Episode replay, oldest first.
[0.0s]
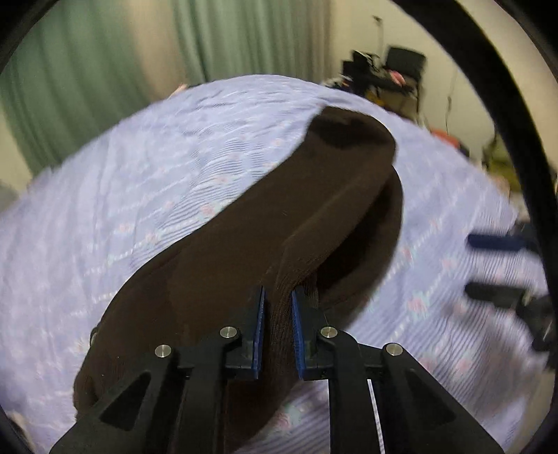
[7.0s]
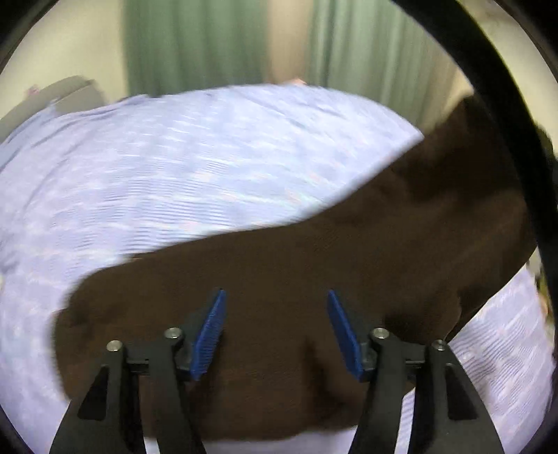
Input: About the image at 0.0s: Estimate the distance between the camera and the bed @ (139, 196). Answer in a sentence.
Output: Its depth is about 12.3 in.
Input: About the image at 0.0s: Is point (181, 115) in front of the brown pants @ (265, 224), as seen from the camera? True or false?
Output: false
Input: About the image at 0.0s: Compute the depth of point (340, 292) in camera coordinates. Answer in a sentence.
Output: It's roughly 6.9 in from the lens.
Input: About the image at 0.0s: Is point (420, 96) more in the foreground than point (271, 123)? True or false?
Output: false
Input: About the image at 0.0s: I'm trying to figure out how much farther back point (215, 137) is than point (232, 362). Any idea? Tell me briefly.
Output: 13.8 in.
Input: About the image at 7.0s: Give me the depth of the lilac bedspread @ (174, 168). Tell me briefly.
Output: Close to 12.7 in.
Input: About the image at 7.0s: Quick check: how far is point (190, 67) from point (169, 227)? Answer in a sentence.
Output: It's about 75.6 in.
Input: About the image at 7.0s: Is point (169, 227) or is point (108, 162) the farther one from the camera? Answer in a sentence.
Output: I'd go with point (108, 162).
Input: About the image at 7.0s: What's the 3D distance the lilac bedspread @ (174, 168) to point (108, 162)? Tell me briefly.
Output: Close to 8.5 in.
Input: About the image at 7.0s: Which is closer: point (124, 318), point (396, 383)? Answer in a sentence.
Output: The nearer one is point (396, 383).
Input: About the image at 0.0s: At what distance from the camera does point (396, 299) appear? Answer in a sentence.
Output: The camera is 7.6 in from point (396, 299).
